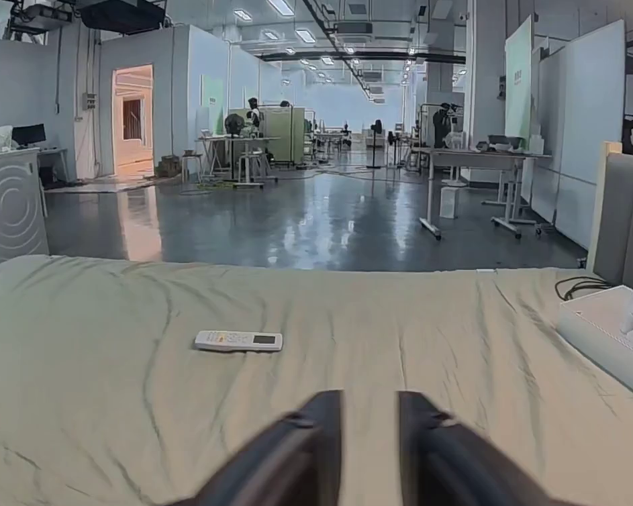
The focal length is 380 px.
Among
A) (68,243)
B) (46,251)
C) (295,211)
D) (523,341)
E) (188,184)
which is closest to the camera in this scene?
(523,341)

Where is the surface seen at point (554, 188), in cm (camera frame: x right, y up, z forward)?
(232.8, 63.1, 323.6)

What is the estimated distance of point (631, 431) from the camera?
369mm

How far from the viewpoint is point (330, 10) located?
22.292ft

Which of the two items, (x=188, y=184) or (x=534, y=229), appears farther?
(x=188, y=184)

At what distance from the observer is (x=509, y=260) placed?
8.299ft

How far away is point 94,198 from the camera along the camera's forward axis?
5.274 m

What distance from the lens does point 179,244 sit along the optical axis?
3202 millimetres

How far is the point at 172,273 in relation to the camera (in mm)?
1031

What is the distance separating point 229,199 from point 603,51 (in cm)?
442.5

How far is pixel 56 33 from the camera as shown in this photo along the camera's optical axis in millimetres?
5615

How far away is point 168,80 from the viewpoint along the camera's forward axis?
6.535 m

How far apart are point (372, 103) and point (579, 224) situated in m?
4.904

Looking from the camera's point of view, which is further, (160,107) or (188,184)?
(160,107)

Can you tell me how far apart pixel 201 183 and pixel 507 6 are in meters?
5.791

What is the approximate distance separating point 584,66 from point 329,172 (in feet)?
15.589

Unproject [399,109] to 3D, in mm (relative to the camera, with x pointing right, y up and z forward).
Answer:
(1488, 2656, 6624)

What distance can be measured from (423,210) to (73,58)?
7.026 metres

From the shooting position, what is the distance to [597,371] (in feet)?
1.656

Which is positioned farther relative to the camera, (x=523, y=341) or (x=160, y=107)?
(x=160, y=107)

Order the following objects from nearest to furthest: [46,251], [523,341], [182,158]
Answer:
[523,341] → [46,251] → [182,158]

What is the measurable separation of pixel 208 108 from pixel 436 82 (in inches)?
172.41

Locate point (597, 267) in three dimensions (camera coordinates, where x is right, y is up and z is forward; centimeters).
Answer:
(80.7, -5.1, 90.6)
